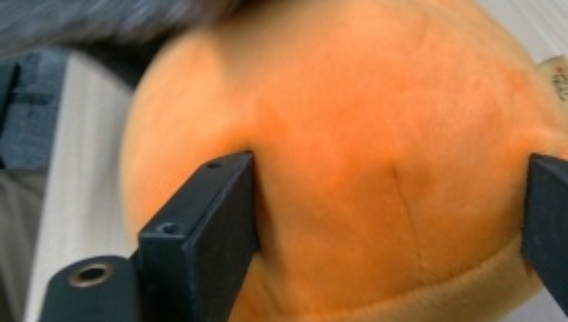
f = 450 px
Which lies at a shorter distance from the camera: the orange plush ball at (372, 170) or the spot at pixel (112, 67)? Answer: orange plush ball at (372, 170)
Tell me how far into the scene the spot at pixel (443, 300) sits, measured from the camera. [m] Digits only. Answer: 0.090
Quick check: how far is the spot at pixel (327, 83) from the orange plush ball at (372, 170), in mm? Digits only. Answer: 20
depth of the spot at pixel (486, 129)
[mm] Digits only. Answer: 89
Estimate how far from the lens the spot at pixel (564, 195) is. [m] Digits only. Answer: 0.072
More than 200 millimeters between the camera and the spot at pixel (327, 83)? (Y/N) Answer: N
